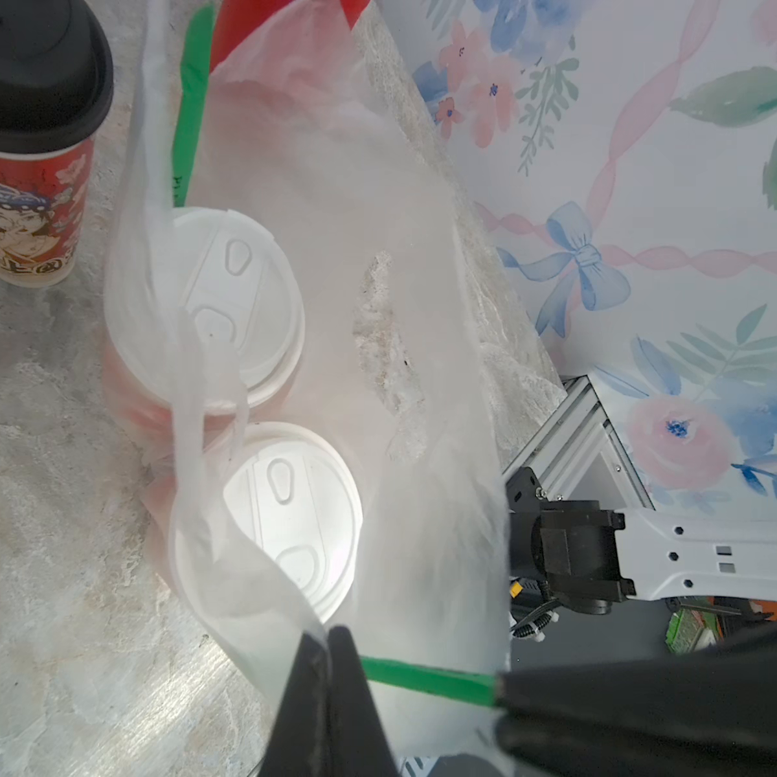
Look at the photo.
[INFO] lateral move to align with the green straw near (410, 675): right: 1.8cm
